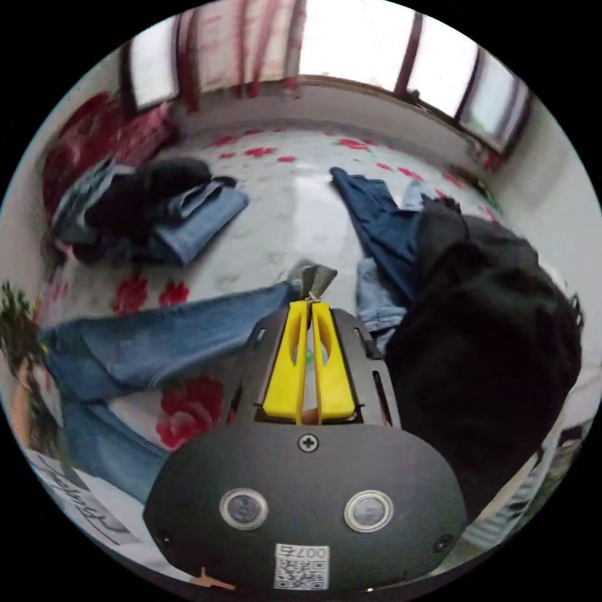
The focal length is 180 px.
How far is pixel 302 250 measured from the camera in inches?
14.70

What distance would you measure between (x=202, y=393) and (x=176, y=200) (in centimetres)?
36.4

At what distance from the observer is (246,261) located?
35.3 centimetres

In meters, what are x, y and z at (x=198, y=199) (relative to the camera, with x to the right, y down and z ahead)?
(-0.230, -0.237, 0.309)

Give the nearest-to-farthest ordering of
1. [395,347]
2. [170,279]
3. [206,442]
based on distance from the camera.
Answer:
1. [206,442]
2. [395,347]
3. [170,279]

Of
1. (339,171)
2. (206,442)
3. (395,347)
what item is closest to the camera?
(206,442)

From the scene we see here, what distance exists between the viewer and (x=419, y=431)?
141mm

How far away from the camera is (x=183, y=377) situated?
251 millimetres

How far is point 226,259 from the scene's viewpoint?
0.352 m

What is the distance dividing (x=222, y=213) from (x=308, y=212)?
218 millimetres

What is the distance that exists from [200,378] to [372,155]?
111.4cm

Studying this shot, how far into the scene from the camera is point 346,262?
1.207 ft

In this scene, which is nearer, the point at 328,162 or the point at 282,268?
the point at 282,268

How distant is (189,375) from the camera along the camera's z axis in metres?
0.254

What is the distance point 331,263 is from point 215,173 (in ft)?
1.951

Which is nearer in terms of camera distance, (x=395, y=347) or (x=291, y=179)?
(x=395, y=347)

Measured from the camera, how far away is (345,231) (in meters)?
0.408

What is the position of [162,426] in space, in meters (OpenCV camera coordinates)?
(-0.248, 0.211, 0.209)

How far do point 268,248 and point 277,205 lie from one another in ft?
0.520

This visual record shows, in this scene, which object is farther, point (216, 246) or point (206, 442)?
point (216, 246)

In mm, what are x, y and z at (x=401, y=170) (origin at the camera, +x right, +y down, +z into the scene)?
(482, -664, 630)

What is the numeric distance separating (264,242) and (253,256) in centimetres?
4.5

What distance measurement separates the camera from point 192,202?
11.70 inches
